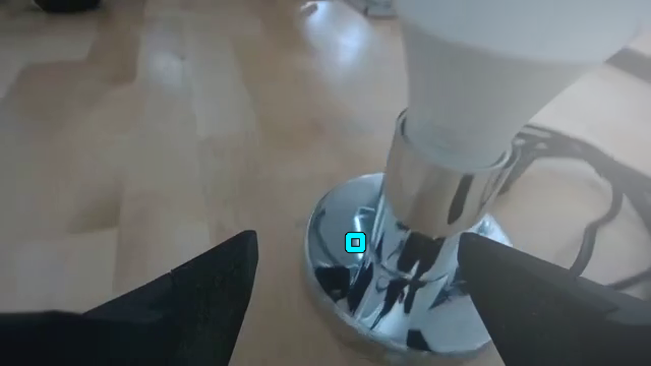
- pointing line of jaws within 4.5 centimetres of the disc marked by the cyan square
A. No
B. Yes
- B. Yes
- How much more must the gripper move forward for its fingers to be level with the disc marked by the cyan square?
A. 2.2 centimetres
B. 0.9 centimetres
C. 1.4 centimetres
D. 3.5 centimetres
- D. 3.5 centimetres
